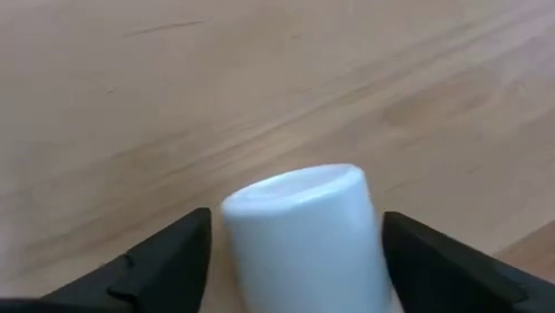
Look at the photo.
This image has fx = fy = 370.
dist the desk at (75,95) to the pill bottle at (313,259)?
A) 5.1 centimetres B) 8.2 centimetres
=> B
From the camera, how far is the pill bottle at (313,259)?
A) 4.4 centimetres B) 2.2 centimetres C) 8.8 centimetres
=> C
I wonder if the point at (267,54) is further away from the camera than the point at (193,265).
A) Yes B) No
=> A
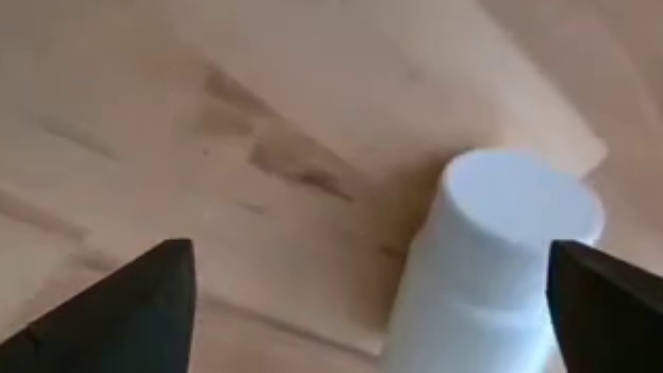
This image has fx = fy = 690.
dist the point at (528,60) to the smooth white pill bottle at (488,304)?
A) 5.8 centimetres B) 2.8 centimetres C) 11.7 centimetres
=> A
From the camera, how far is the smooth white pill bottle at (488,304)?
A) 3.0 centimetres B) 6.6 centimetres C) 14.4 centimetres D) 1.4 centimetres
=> C
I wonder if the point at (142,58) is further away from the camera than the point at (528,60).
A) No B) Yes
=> A
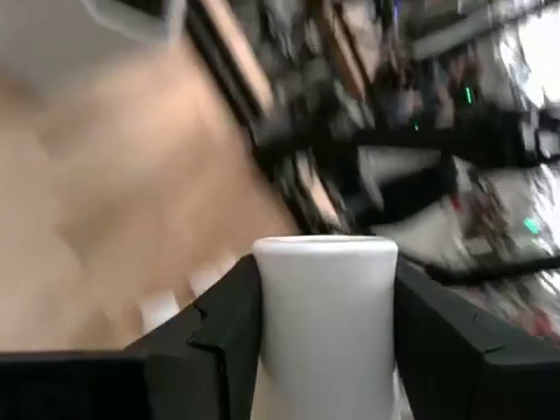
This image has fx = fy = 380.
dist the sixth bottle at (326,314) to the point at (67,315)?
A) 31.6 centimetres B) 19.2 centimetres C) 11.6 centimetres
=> A
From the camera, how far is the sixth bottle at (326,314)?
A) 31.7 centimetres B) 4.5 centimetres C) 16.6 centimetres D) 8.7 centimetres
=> D
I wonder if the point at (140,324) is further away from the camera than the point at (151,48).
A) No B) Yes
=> B
